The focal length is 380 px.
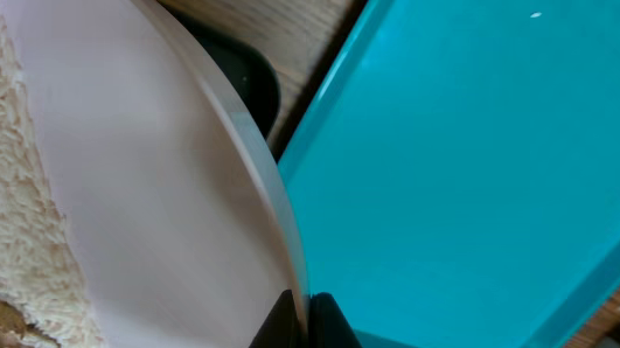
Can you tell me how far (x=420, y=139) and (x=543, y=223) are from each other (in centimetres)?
13.1

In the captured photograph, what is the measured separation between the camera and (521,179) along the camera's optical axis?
262 mm

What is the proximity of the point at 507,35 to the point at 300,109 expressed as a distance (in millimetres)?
126

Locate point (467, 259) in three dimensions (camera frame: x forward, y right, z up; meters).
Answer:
(0.284, 0.118, -0.064)

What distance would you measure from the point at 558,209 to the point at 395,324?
0.150m

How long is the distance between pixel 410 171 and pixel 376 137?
3.4 centimetres

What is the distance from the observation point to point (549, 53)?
0.226m

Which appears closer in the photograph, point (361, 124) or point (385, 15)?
point (385, 15)

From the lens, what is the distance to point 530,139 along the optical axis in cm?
24.9

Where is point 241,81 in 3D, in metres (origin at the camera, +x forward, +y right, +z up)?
(0.201, -0.037, 0.049)

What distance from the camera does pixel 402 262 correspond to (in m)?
0.274

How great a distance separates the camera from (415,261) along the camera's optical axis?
0.275 metres

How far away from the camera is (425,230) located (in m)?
0.265

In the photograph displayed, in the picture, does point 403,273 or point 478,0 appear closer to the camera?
point 478,0

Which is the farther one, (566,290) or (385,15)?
(566,290)

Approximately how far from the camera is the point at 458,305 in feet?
0.998

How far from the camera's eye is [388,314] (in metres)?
0.294

